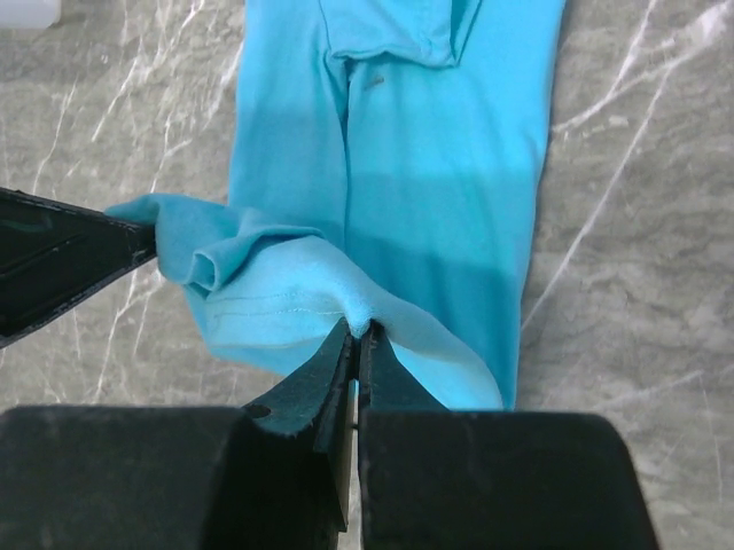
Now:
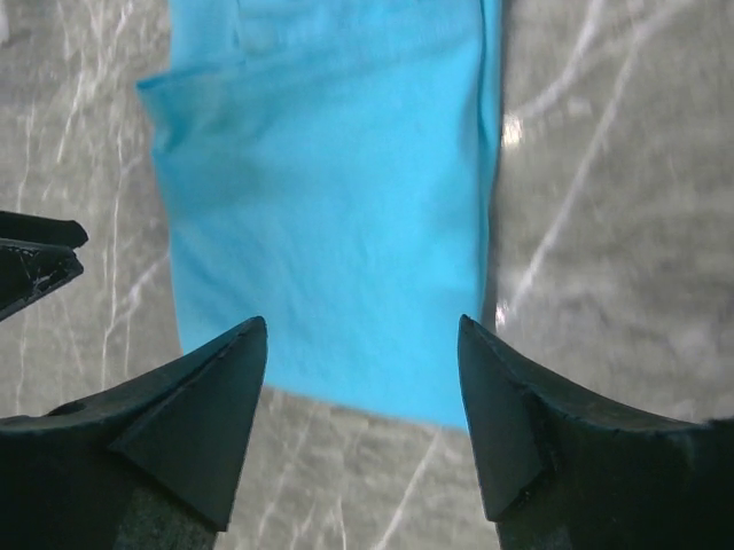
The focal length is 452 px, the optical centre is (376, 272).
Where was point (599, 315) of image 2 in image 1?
[625, 295]
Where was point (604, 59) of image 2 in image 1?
[641, 84]
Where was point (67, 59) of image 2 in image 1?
[122, 44]
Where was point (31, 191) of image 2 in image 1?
[54, 169]
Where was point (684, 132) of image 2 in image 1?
[702, 146]
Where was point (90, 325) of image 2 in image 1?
[99, 306]
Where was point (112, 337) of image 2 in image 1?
[125, 318]
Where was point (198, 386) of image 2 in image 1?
on the gripper
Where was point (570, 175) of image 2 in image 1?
[607, 176]
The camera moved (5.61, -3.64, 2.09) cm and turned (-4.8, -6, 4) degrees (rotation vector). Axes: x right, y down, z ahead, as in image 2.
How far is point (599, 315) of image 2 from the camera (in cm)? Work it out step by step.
In image 1: (625, 295)
Lens distortion: small
Corrected for the turn = (625, 295) rotated by (4.8, 6, -4) degrees = (691, 237)
Parallax in x = 691 - 599 = 92 px
Pixels from centre = 691 - 376 = 315 px
Depth = (focal length * move right - pixels from centre * move ahead) / parallax = (452 * 5.61 - 315 * 2.09) / 92 = (2535.72 - 658.35) / 92 = 1877.37 / 92 = 20.4 cm
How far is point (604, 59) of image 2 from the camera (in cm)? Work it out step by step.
In image 1: (641, 84)
Lens distortion: small
Corrected for the turn = (641, 84) rotated by (4.8, 6, -4) degrees = (705, 0)
Parallax in x = 705 - 604 = 101 px
Pixels from centre = 705 - 376 = 329 px
Depth = (focal length * move right - pixels from centre * move ahead) / parallax = (452 * 5.61 - 329 * 2.09) / 101 = (2535.72 - 687.61) / 101 = 1848.11 / 101 = 18.3 cm
